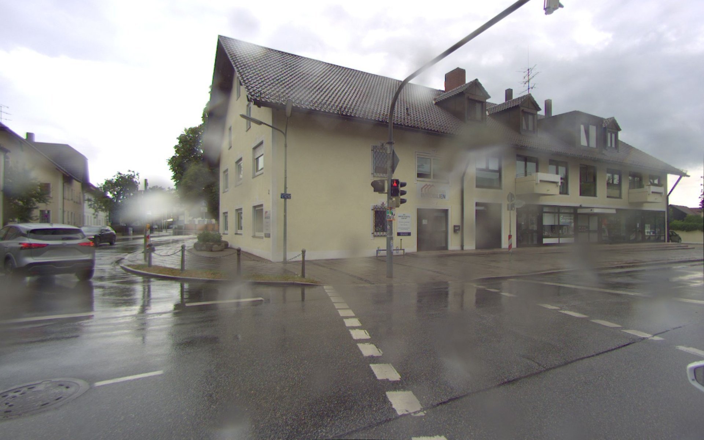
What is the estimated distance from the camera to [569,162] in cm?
2500

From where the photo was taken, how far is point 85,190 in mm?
64414

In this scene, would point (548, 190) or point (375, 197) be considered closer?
point (375, 197)

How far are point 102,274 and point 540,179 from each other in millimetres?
21623

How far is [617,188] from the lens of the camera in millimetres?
28242

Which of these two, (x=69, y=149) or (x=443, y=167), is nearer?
(x=443, y=167)

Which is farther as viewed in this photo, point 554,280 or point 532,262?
point 532,262

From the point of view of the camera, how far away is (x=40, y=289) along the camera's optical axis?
8948 mm

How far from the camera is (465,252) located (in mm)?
18296

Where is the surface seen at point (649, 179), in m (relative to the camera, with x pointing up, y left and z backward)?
(3.21, -23.04, -28.26)

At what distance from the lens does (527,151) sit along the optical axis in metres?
22.8

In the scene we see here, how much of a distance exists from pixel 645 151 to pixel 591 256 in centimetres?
2340

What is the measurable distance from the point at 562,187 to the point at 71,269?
89.0ft

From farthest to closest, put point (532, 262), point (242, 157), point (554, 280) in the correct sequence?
point (242, 157) → point (532, 262) → point (554, 280)

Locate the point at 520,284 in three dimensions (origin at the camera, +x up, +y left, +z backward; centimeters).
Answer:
(-269, -748, -1634)

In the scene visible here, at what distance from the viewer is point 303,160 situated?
15455 millimetres

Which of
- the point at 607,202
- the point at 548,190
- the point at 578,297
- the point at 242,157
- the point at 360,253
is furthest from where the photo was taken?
the point at 607,202

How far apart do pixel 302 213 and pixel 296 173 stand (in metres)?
1.65

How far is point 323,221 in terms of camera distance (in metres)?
15.9

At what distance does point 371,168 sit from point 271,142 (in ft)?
16.1

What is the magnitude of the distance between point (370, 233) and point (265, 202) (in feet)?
16.5

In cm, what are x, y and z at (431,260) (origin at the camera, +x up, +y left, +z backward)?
(-150, -319, -1505)

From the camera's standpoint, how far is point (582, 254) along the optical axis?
1906cm
